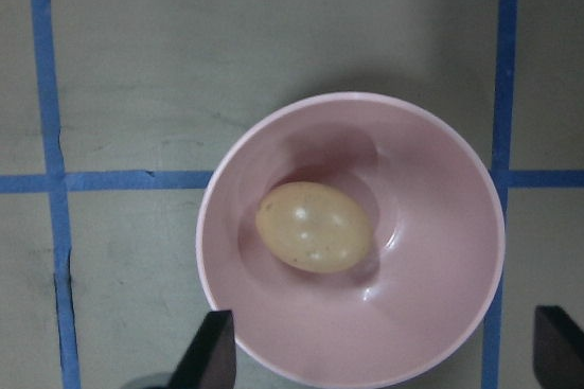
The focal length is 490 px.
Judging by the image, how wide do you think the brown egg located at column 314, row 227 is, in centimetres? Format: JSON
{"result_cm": 5.8}
